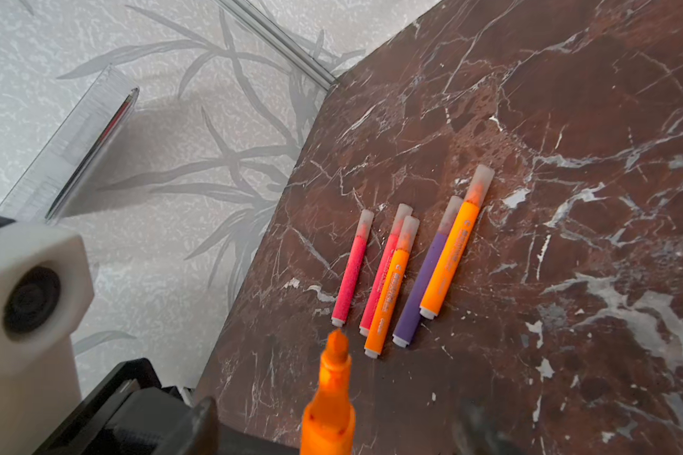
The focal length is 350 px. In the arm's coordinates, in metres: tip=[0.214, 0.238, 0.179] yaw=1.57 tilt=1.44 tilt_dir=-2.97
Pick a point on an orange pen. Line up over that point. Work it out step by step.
Orange pen: at (398, 262)
Where the gripper would land: (327, 413)
Error right in the image ≈ -0.079 m (measured in the arm's xy plane; from this camera angle, the point appears right of the landing spot)
Error up in the image ≈ 0.198 m
Image right, in the arm's axes = (cos(yaw), sin(yaw)) = (cos(1.57), sin(1.57)) = (0.001, 1.000)
Image up, in the arm's axes = (-sin(yaw), cos(yaw)) = (-1.000, 0.001)
Move = error right · image right + error up · image up = -0.079 · (0.001, 1.000) + 0.198 · (-1.000, 0.001) = (-0.198, -0.079) m
Goal = tip + move = (0.214, 0.238) + (-0.198, -0.079) = (0.016, 0.159) m
Length of the move = √((-0.198)² + (-0.079)²) = 0.213 m
Already lined up (within 0.02 m)? 0.213 ≥ 0.02, so no
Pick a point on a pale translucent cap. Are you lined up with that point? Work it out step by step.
Pale translucent cap: at (482, 175)
Where the gripper would land: (327, 413)
Error right in the image ≈ 0.028 m
Error up in the image ≈ 0.218 m
Image right, in the arm's axes = (cos(yaw), sin(yaw)) = (cos(1.57), sin(1.57)) = (0.001, 1.000)
Image up, in the arm's axes = (-sin(yaw), cos(yaw)) = (-1.000, 0.001)
Move = error right · image right + error up · image up = 0.028 · (0.001, 1.000) + 0.218 · (-1.000, 0.001) = (-0.218, 0.028) m
Goal = tip + move = (0.214, 0.238) + (-0.218, 0.028) = (-0.004, 0.266) m
Length of the move = √((-0.218)² + 0.028²) = 0.220 m
Lined up (within 0.02 m)? 0.220 ≥ 0.02, so no
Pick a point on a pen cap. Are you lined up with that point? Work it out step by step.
Pen cap: at (451, 212)
Where the gripper would land: (327, 413)
Error right in the image ≈ -0.011 m (measured in the arm's xy plane; from this camera angle, the point appears right of the landing spot)
Error up in the image ≈ 0.206 m
Image right, in the arm's axes = (cos(yaw), sin(yaw)) = (cos(1.57), sin(1.57)) = (0.001, 1.000)
Image up, in the arm's axes = (-sin(yaw), cos(yaw)) = (-1.000, 0.001)
Move = error right · image right + error up · image up = -0.011 · (0.001, 1.000) + 0.206 · (-1.000, 0.001) = (-0.206, -0.011) m
Goal = tip + move = (0.214, 0.238) + (-0.206, -0.011) = (0.008, 0.227) m
Length of the move = √((-0.206)² + (-0.011)²) = 0.206 m
Lined up (within 0.02 m)? 0.206 ≥ 0.02, so no
